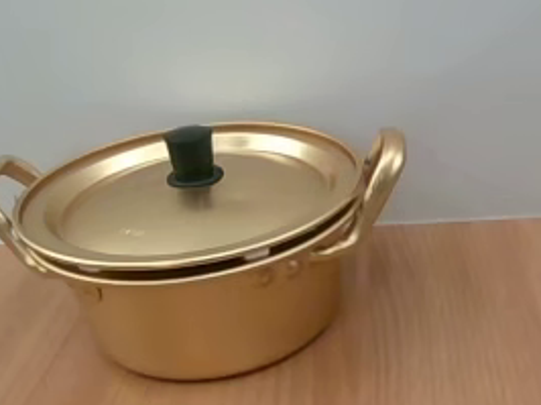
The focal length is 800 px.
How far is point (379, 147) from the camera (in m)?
0.391
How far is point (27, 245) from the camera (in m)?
0.346
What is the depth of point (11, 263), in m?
0.489
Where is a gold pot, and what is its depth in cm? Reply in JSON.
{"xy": [210, 320], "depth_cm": 34.3}
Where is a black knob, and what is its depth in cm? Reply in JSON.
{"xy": [192, 155], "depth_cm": 37.6}
